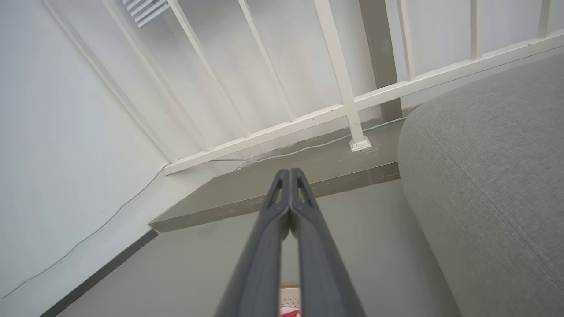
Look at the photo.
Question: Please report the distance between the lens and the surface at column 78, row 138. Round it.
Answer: 79 centimetres

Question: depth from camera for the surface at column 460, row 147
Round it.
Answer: 29 centimetres

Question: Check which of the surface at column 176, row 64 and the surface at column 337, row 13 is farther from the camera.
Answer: The surface at column 176, row 64

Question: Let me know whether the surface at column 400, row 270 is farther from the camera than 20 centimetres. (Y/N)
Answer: Y

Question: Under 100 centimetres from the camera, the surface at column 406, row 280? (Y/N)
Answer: Y

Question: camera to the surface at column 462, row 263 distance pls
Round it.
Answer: 27 centimetres

